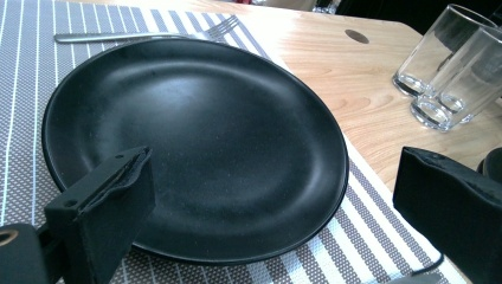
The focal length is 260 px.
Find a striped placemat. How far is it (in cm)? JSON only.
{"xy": [368, 250], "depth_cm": 18.3}
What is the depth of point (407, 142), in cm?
28.9
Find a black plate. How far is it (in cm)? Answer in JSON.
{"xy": [187, 97], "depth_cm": 22.4}
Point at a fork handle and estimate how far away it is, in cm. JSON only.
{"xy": [103, 37], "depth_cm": 25.5}
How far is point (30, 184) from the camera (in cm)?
15.0
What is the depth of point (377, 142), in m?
0.27
